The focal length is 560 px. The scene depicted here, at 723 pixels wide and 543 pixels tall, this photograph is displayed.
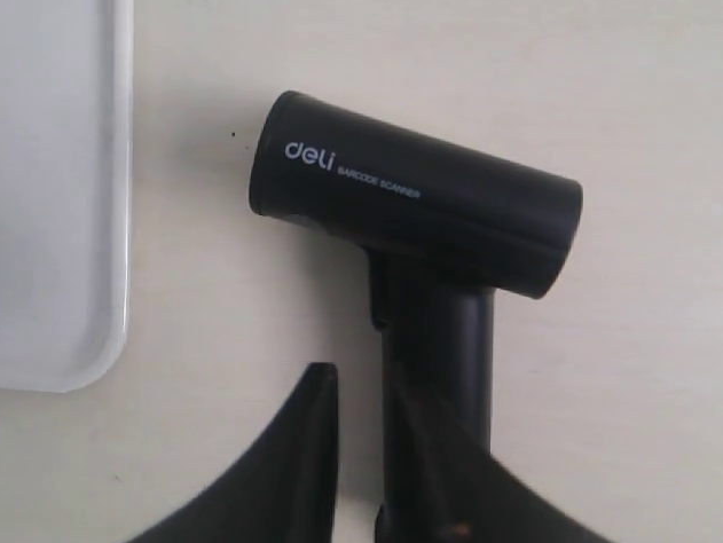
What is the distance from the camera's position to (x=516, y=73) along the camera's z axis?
21.1 centimetres

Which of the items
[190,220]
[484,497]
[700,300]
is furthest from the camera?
[190,220]

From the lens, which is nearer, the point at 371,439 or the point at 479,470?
the point at 479,470

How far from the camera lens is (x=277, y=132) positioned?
0.504 feet

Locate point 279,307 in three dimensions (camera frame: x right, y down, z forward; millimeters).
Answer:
(-34, 15, 231)

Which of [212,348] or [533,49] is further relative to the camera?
[212,348]

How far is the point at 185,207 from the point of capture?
23.3 cm

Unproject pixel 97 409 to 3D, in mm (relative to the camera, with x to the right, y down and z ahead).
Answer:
(-112, 59, 245)

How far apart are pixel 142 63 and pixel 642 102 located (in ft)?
0.64

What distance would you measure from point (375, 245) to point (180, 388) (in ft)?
0.40

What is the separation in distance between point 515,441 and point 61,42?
0.24 m

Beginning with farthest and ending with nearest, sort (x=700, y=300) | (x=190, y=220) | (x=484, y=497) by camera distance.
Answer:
(x=190, y=220) → (x=700, y=300) → (x=484, y=497)

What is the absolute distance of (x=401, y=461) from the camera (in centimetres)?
9.9

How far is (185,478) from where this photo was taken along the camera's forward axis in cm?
24.2

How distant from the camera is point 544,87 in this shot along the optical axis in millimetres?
210

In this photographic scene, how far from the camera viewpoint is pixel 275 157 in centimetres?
15.4

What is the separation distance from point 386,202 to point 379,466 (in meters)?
0.12

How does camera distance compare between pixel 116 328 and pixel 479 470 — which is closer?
pixel 479 470

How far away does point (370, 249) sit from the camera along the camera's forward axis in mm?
182

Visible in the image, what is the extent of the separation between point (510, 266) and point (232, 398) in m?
0.13

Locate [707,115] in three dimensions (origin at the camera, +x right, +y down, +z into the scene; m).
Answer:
(0.125, -0.057, 0.204)

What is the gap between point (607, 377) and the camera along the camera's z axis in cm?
21.6

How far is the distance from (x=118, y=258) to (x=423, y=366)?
138 mm
